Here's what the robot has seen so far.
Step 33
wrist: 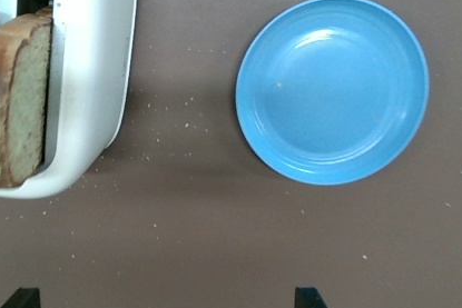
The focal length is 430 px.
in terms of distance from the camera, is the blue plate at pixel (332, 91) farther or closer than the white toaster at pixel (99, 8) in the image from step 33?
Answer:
Farther.
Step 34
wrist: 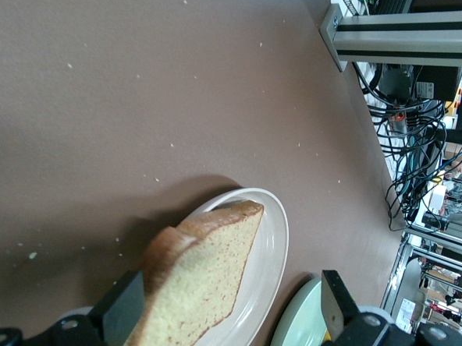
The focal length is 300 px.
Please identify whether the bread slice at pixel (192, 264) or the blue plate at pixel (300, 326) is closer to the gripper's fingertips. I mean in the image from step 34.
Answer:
The bread slice.
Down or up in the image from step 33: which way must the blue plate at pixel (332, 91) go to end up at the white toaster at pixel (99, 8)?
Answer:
Up.
